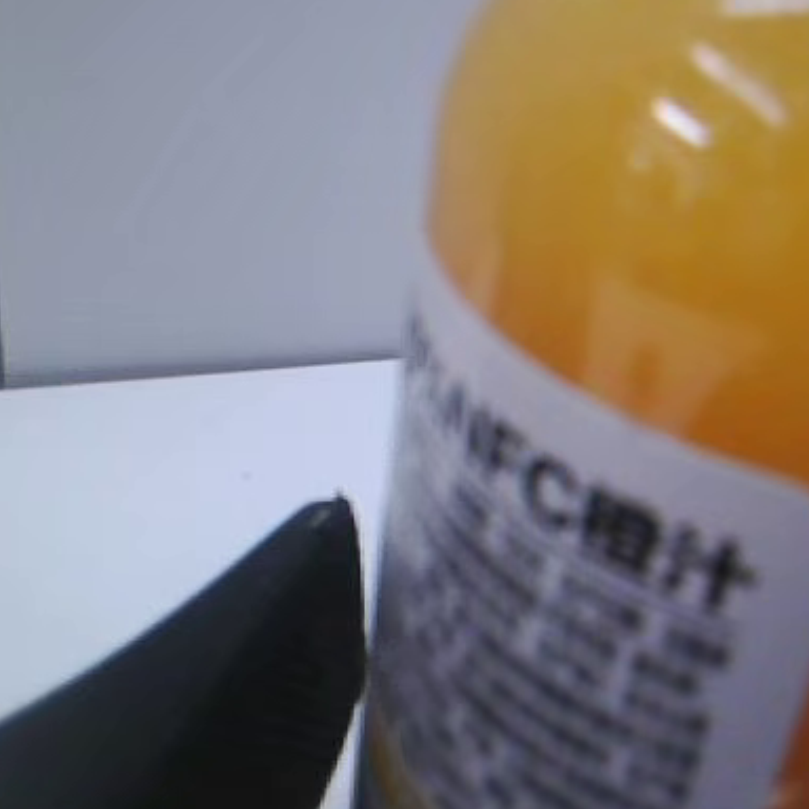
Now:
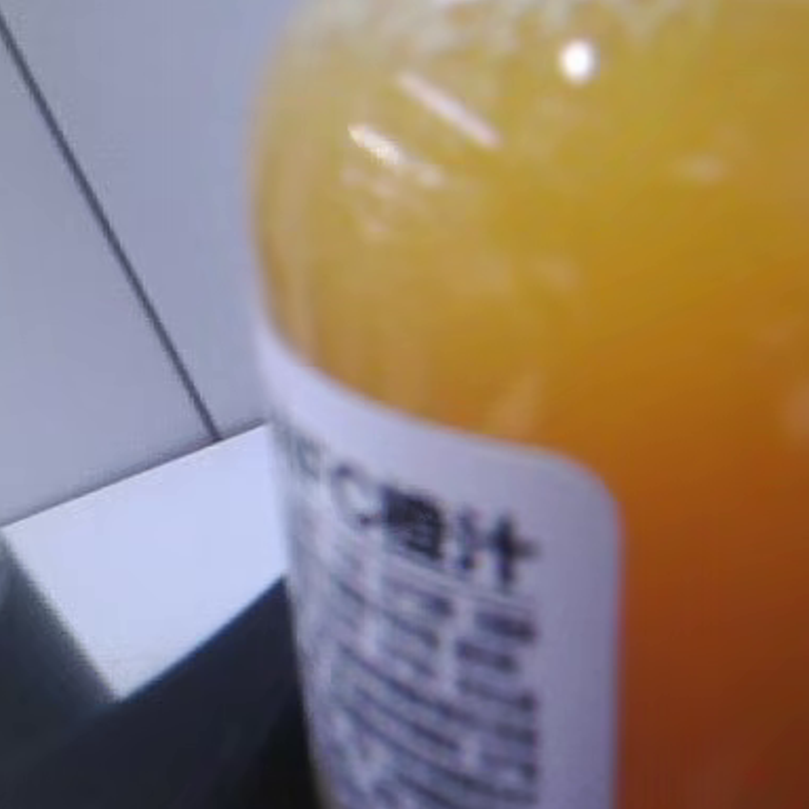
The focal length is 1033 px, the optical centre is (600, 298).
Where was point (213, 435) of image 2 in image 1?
[1, 367]
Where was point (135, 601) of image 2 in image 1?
out of view
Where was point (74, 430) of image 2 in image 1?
out of view
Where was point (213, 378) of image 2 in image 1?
[38, 281]
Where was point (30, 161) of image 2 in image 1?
out of view
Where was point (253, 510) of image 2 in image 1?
[54, 521]
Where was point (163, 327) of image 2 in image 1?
out of view
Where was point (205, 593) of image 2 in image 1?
out of view
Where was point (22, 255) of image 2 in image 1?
out of view
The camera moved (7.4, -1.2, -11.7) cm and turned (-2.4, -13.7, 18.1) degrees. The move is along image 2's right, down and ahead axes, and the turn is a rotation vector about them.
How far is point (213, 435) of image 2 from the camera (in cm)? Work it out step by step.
Match in image 1: (1, 367)
Lens distortion: small
Without the rotation = (1, 367) rotated by (2.4, 13.7, -18.1) degrees = (332, 448)
Disparity in x = 332 - 213 = 119 px
Pixels from centre = 332 - 600 = -268 px
Depth = (focal length * move right - pixels from centre * move ahead) / disparity = (1033 * 7.4 - (-268) * (-11.7)) / 119 = (7644.2 - 3135.6) / 119 = 4508.6 / 119 = 37.9 cm
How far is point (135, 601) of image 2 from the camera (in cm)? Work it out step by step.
Match in image 1: out of view, so can't triangulate
Depth: about 30.8 cm
